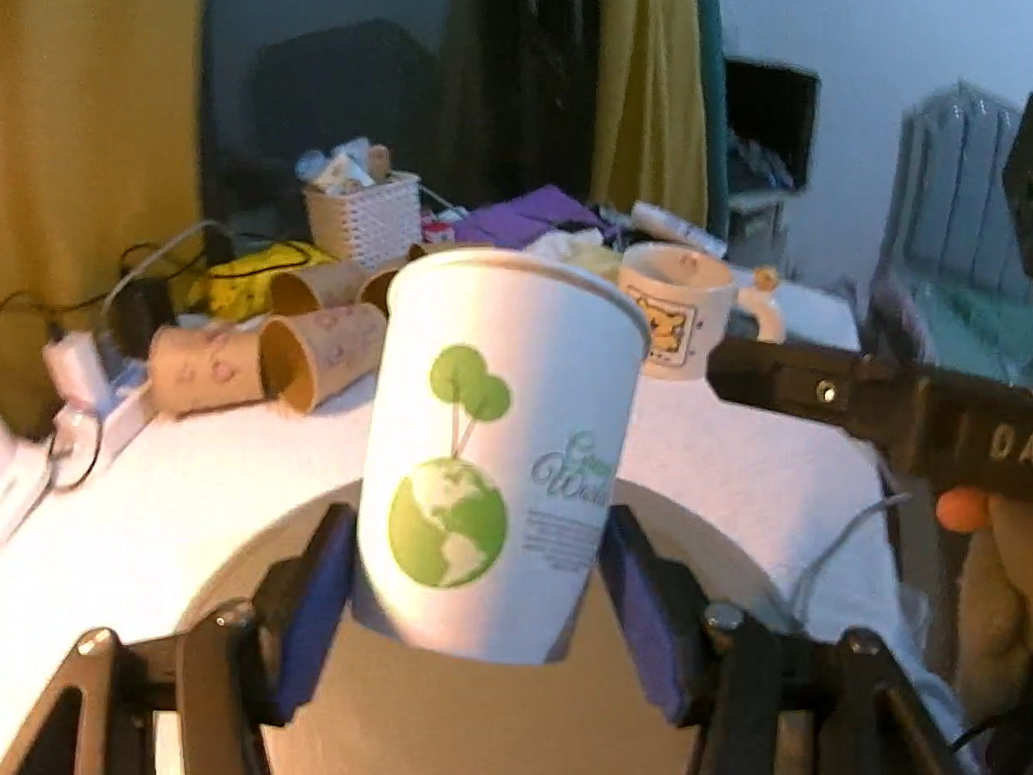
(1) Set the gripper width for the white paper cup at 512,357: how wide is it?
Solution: 54 millimetres.
